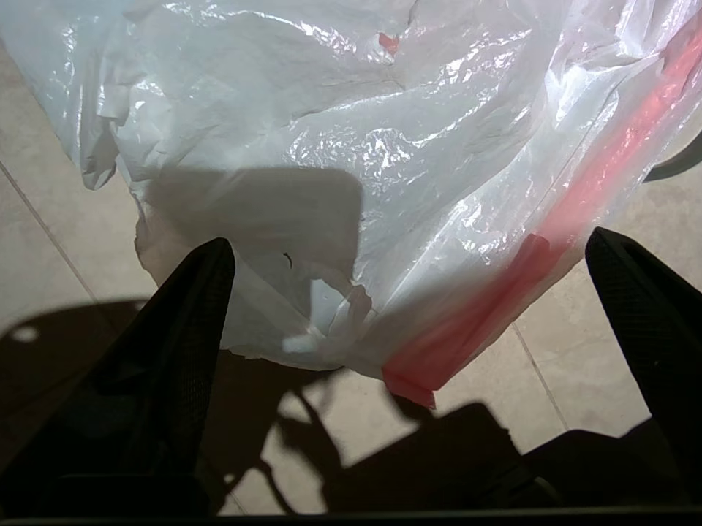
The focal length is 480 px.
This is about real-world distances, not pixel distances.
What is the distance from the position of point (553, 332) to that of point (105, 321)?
41.1cm

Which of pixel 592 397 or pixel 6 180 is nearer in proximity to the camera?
pixel 6 180

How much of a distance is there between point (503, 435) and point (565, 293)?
15.5 centimetres

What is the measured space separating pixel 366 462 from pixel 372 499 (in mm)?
38

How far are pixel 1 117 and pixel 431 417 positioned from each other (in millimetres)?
438

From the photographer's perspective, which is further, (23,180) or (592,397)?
(592,397)

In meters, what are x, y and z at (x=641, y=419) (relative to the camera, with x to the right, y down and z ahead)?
(0.312, 0.169, 0.495)

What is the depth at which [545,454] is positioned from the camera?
0.477 metres

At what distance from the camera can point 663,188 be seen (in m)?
0.479

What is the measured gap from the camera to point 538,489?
39.4 cm

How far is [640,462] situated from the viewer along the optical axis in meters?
0.498

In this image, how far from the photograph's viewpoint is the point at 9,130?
371 mm

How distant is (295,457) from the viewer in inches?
17.05

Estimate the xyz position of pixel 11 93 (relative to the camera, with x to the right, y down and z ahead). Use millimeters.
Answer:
(-258, -128, 370)

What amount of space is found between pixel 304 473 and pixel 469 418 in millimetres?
165

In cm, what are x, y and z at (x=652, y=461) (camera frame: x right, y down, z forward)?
(32.9, 21.7, 50.1)

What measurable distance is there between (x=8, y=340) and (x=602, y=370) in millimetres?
543

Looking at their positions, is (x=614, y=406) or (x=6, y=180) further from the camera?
(x=614, y=406)

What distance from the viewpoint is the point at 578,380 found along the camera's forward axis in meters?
0.477

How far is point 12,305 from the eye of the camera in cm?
38.2

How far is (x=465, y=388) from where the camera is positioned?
1.496 feet
